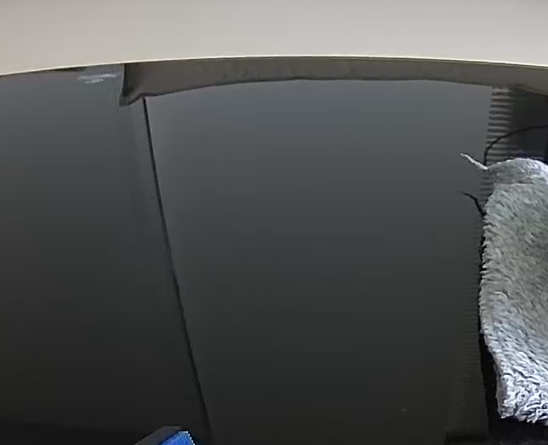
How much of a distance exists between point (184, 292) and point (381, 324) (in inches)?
3.26

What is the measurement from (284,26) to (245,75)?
0.295 m

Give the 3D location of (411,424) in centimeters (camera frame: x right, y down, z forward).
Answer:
(4.3, 6.5, 19.7)

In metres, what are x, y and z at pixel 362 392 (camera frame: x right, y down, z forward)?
(0.029, 0.057, 0.211)

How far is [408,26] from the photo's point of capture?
0.734m

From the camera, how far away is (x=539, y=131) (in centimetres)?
37.2

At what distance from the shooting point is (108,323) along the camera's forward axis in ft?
0.830

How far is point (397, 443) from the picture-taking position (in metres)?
0.190

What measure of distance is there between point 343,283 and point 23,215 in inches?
7.19

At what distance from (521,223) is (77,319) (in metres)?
0.195

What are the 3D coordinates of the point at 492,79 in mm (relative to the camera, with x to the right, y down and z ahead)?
(156, -108, 446)

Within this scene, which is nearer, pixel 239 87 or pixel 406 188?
pixel 406 188

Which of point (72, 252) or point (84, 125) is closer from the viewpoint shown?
point (72, 252)

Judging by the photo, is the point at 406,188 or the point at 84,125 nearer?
the point at 406,188

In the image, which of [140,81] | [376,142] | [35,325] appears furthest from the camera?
[140,81]

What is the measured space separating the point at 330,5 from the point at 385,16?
8.6cm

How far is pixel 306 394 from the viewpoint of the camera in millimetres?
213

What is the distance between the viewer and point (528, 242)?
26.1 cm

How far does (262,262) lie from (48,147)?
203mm

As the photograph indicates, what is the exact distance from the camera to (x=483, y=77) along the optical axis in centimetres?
45.1

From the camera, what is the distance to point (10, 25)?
84.9 cm

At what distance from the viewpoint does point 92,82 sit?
0.497 m

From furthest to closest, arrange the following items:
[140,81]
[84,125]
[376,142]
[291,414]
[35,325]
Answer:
[140,81]
[84,125]
[376,142]
[35,325]
[291,414]
